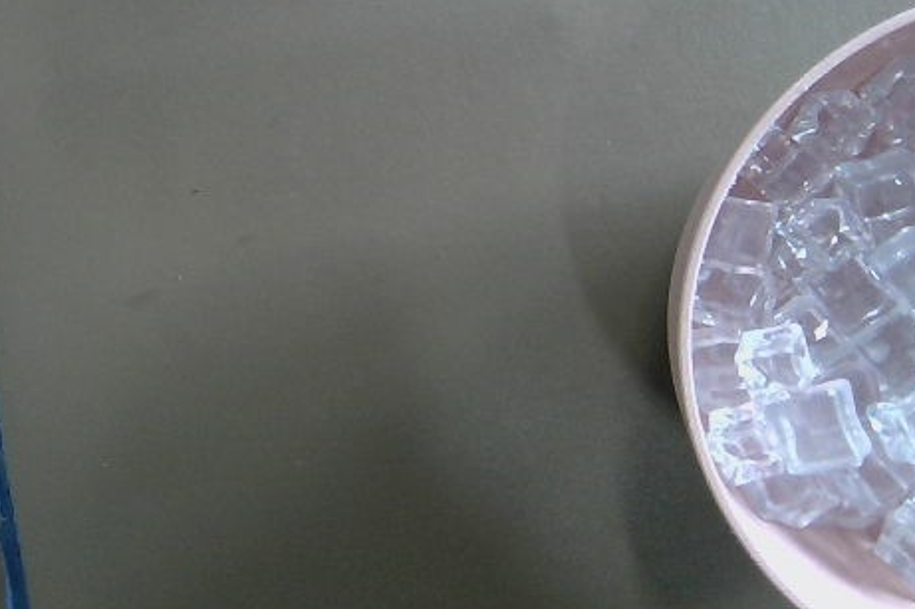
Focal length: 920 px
> For grasp planning: is the width of the ice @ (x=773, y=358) more than 4 cm? (yes/no)
no
> left or right: which way should the ice move to be centred horizontally in the shot?
left
> From the pinkish bowl @ (x=826, y=570), which vertical direction in the image leads to the ice? Say up or down.
up
